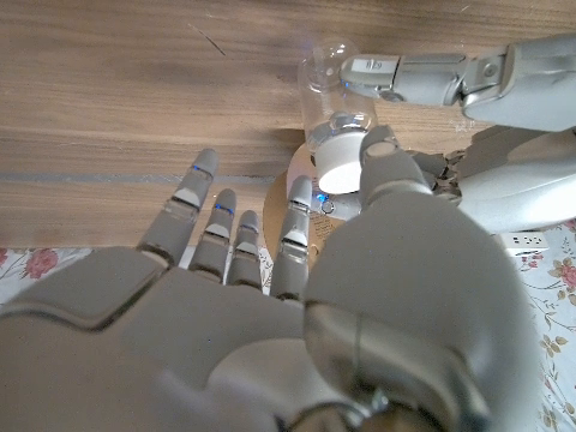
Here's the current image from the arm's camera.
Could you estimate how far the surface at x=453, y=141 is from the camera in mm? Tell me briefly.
It's roughly 391 millimetres from the lens.
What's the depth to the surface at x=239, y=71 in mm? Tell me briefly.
I'd say 263 millimetres.
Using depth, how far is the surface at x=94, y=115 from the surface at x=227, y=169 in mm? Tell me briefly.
approx 165 millimetres
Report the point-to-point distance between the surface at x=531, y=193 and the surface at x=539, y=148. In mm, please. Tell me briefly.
roughly 24 millimetres
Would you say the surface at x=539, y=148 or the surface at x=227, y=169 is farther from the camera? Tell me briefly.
the surface at x=227, y=169
